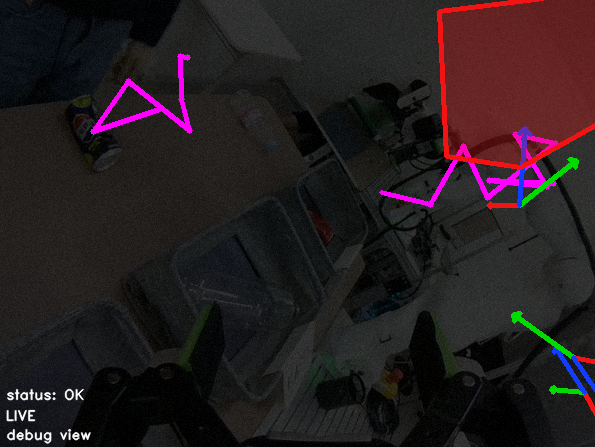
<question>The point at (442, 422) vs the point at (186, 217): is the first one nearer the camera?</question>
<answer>yes</answer>
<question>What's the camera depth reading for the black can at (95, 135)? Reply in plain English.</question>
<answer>Roughly 0.440 m from the viewpoint.</answer>
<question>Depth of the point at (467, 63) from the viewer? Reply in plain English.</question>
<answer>2.879 m.</answer>
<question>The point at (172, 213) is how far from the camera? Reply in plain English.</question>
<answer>Estimated at 0.555 m.</answer>
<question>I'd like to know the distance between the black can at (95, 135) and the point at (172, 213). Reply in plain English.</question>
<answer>I get 0.181 m.</answer>
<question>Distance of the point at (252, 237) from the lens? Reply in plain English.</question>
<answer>About 0.636 m from the camera.</answer>
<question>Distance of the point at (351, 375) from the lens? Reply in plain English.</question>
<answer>Roughly 0.828 m.</answer>
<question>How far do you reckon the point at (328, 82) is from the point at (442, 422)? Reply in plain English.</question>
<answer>They're about 3.833 m apart.</answer>
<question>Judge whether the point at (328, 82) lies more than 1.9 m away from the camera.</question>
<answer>yes</answer>
